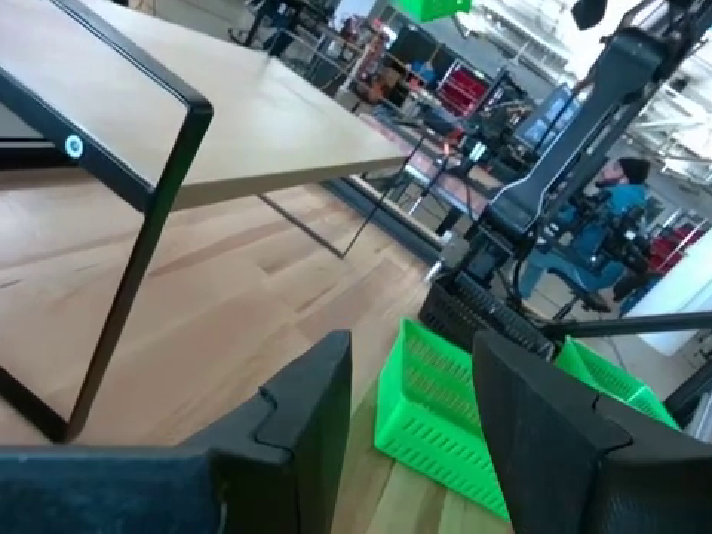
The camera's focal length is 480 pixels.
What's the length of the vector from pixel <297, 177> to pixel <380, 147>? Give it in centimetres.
20.6cm

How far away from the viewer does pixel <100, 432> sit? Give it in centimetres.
24.7cm

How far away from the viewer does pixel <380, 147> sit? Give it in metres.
0.460m

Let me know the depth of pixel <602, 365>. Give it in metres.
0.660m

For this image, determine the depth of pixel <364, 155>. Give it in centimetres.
39.8cm

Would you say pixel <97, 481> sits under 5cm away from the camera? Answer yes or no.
Yes

